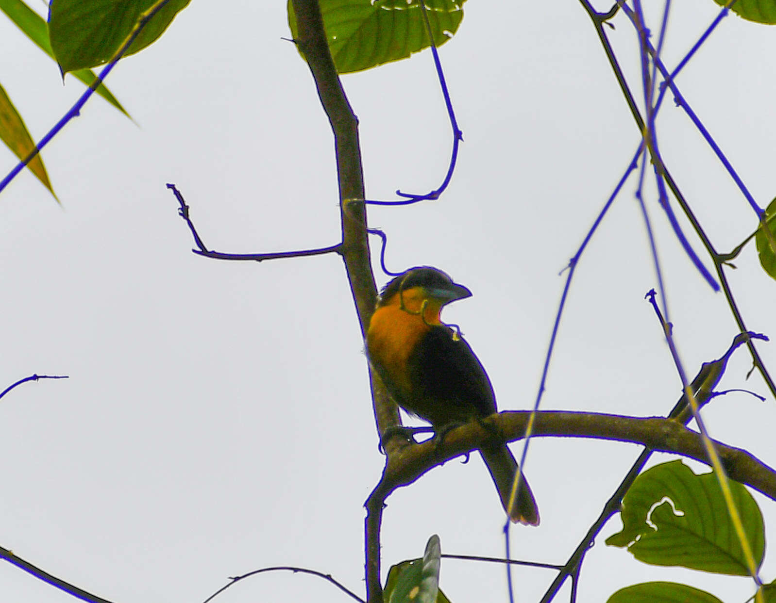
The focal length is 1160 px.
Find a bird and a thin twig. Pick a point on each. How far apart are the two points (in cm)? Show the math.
Bird: at (438, 370), depth ≈ 82.9 cm
Thin twig: at (243, 256), depth ≈ 65.2 cm
Difference across the image ≈ 13.9 cm
Depth difference = 82.9 - 65.2 = 17.7 cm
Straight-line distance = sqrt(difference across the image^2 + depth difference^2) = sqrt(13.9^2 + 17.7^2) = 22.5 cm
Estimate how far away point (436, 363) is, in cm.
82.9
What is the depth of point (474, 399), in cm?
84.1
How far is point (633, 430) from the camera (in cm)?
52.8
